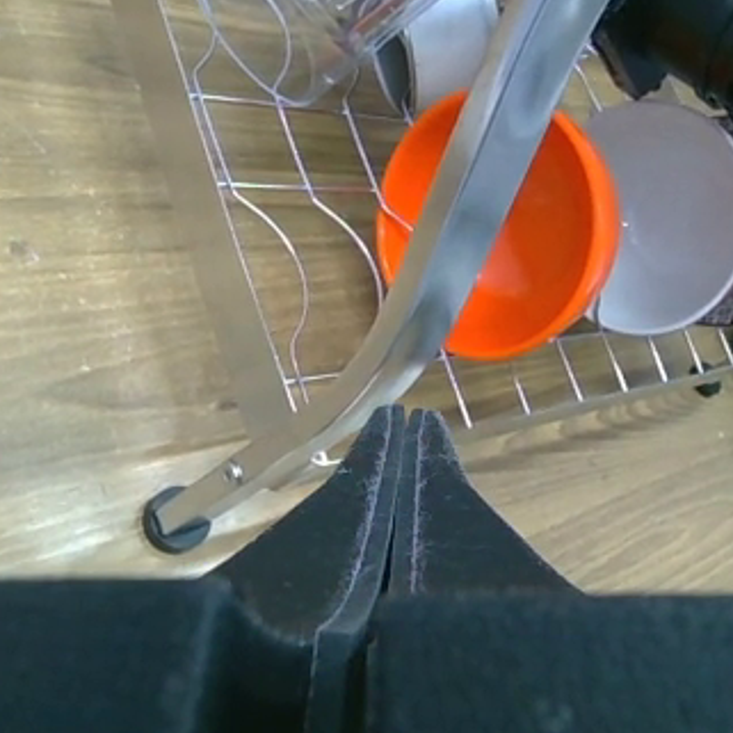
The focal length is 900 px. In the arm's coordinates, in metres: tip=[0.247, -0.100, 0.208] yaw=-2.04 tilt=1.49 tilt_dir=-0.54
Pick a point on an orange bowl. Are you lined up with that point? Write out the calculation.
Orange bowl: at (549, 261)
Spot straight below the gripper: (45, 656)
Offset right in the image: about 0.134 m
Offset up in the image: about 0.155 m
Image right, in the arm's axes = (cos(yaw), sin(yaw)) = (cos(-2.04), sin(-2.04)) = (-0.452, -0.892)
Image up, in the arm's axes = (-sin(yaw), cos(yaw)) = (0.892, -0.452)
Move = offset right * image right + offset up * image up = 0.134 * (-0.452, -0.892) + 0.155 * (0.892, -0.452) = (0.078, -0.190) m
Goal = tip + move = (0.247, -0.100) + (0.078, -0.190) = (0.325, -0.290) m
Length of the move = sqrt(0.078^2 + (-0.190)^2) = 0.205 m
Lined up (within 0.02 m)? 0.205 >= 0.02, so no
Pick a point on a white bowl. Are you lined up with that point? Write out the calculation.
White bowl: at (681, 174)
Spot straight below the gripper: (45, 656)
Offset right in the image: about 0.196 m
Offset up in the image: about 0.216 m
Image right, in the arm's axes = (cos(yaw), sin(yaw)) = (cos(-2.04), sin(-2.04)) = (-0.452, -0.892)
Image up, in the arm's axes = (-sin(yaw), cos(yaw)) = (0.892, -0.452)
Move = offset right * image right + offset up * image up = 0.196 * (-0.452, -0.892) + 0.216 * (0.892, -0.452) = (0.104, -0.272) m
Goal = tip + move = (0.247, -0.100) + (0.104, -0.272) = (0.351, -0.372) m
Length of the move = sqrt(0.104^2 + (-0.272)^2) = 0.291 m
Lined up (within 0.02 m)? 0.291 >= 0.02, so no
